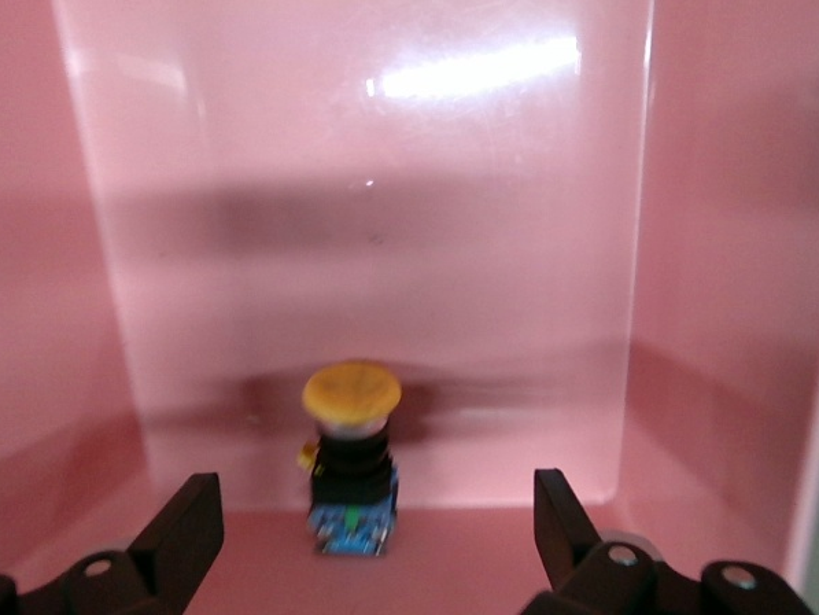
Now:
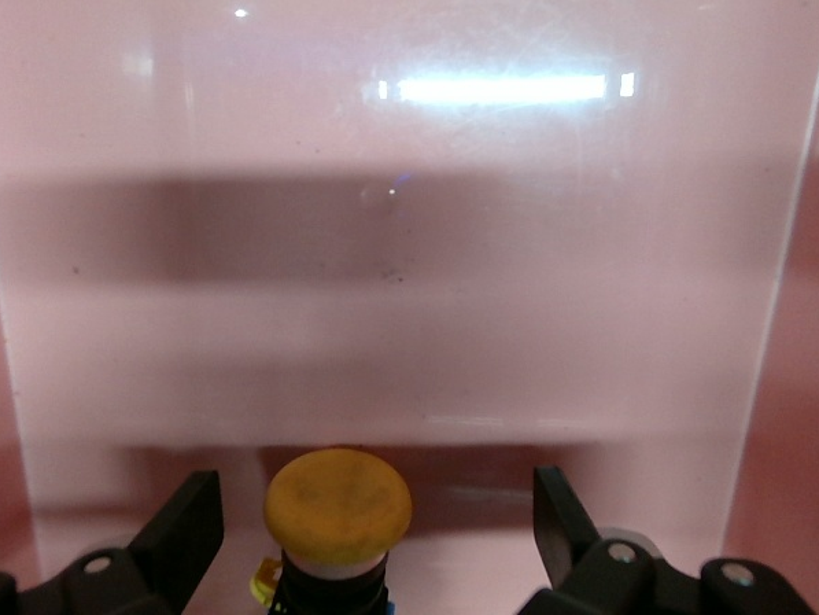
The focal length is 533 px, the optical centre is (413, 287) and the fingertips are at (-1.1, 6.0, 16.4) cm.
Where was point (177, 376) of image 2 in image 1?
[237, 324]
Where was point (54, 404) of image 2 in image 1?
[153, 350]
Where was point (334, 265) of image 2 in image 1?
[336, 236]
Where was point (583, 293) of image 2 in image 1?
[506, 243]
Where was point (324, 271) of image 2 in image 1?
[330, 240]
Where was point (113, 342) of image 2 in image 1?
[191, 304]
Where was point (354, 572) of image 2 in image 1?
[364, 435]
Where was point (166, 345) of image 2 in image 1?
[228, 303]
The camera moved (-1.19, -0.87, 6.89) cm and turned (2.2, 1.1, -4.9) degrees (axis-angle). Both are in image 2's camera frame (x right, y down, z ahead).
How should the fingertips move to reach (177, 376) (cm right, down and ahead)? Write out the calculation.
Match in image 1: (237, 324)
Lens distortion: small
Without the rotation = (237, 324) rotated by (-2.2, -1.1, 4.9) degrees = (222, 329)
Shift in y = 329 - 376 = -47 px
Pixels from centre = 329 - 287 = 42 px
Depth = (focal length * move down - pixels from centre * move ahead) / shift = (533 * (-0.87) - 42 * 6.89) / (-47) = (-463.71 - 289.38) / (-47) = -753.09 / (-47) = 16.0 cm
Right of the camera = (x - centre x) * depth / focal length = (177 - 413) * 16.0 / 533 = -7.1 cm
Down from the camera = (y - centre y) * depth / focal length = (376 - 287) * 16.0 / 533 = 2.7 cm
From the fingertips = (right, down, depth) - fingertips = (-7.1, 2.7, 16.0) - (-1.1, 6.0, 16.4) = (-6.0, -3.3, -0.4) cm
Between the fingers? no
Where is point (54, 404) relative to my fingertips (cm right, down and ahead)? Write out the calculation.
Match in image 1: (153, 350)
Lens distortion: small
Without the rotation = (153, 350) rotated by (-2.2, -1.1, 4.9) degrees = (134, 348)
Shift in x = 134 - 54 = 80 px
Pixels from centre = 134 - 413 = -279 px
Depth = (focal length * move right - pixels from centre * move ahead) / shift = (533 * (-1.19) - (-279) * 6.89) / 80 = (-634.27 - (-1922.31)) / 80 = 1288.04 / 80 = 16.1 cm
Right of the camera ≈ -11.0 cm
Down from the camera ≈ 3.6 cm
From the fingertips = (right, down, depth) - fingertips = (-11.0, 3.6, 16.1) - (-1.1, 6.0, 16.4) = (-9.9, -2.4, -0.3) cm
Between the fingers? no
